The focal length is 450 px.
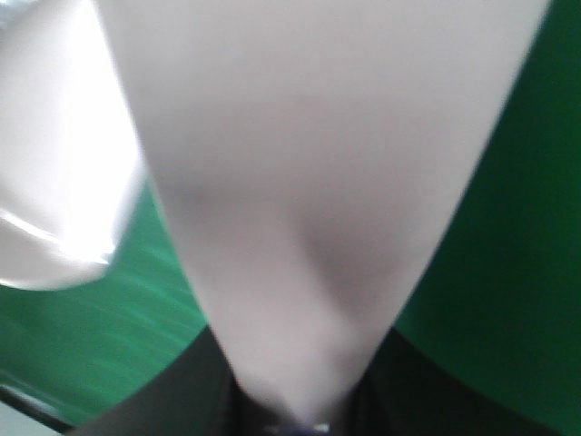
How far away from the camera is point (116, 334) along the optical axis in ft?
0.787

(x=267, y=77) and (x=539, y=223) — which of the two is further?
(x=539, y=223)

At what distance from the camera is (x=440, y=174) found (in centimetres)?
8.5

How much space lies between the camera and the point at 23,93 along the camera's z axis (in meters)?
0.235

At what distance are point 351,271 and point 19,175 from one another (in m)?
0.223

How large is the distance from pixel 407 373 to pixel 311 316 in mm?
19

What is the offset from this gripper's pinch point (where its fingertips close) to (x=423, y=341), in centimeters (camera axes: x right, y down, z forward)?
(6.2, 3.6, 9.3)

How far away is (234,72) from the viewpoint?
0.208 ft

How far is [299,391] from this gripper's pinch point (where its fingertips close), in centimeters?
4.0

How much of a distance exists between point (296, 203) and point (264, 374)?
0.118 feet

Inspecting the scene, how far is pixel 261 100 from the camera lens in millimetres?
63

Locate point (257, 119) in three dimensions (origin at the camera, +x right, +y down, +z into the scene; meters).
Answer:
(-0.005, -0.012, 0.064)

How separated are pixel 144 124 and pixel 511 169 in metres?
0.186

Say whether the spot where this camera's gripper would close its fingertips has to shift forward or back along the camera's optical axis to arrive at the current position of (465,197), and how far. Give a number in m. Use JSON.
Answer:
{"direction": "forward", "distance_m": 0.097}

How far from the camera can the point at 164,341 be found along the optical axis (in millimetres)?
236

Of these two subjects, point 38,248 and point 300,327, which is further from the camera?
point 38,248

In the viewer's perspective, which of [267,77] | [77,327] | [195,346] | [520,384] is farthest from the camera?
[77,327]

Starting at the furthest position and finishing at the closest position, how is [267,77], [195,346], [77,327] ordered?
[77,327], [195,346], [267,77]

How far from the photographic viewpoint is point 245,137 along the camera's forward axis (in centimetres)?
6.4

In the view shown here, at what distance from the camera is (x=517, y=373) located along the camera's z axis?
0.213 metres

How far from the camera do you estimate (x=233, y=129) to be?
0.065 m

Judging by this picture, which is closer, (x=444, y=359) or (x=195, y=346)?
(x=195, y=346)

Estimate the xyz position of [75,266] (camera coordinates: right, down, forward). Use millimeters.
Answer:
(-110, 32, 229)

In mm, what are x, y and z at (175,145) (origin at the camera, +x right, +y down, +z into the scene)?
(-20, -10, 75)

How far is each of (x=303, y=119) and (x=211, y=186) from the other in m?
0.019

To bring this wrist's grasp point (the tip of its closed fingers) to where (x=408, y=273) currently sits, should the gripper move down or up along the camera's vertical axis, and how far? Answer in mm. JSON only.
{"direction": "up", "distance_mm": 18}

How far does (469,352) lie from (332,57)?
0.195m
